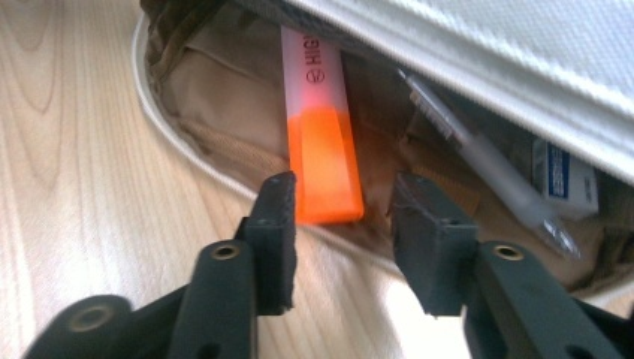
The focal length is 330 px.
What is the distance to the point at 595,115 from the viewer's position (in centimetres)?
7.0

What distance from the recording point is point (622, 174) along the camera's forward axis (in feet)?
0.237

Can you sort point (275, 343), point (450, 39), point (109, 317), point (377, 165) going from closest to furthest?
point (109, 317)
point (450, 39)
point (275, 343)
point (377, 165)

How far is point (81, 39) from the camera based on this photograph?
0.166 m

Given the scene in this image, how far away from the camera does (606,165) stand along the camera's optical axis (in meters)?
0.073

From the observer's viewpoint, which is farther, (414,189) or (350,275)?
(350,275)

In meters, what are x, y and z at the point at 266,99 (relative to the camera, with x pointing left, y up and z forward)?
(0.022, 0.035, 0.144)

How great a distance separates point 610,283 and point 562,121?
7.8 cm

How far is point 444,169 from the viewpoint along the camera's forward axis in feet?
0.428

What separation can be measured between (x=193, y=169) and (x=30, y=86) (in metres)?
0.094

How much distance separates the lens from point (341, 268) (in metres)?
0.124

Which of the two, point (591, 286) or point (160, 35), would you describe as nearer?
point (591, 286)

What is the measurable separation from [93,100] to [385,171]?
138 millimetres

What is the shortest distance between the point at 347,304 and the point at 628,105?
0.096 metres

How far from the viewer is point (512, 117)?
0.255 feet

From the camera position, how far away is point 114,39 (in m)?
0.167

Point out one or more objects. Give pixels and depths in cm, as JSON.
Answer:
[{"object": "orange highlighter", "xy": [322, 150], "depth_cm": 10.2}]

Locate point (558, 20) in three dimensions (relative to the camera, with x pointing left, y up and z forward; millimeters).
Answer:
(-50, 33, 66)
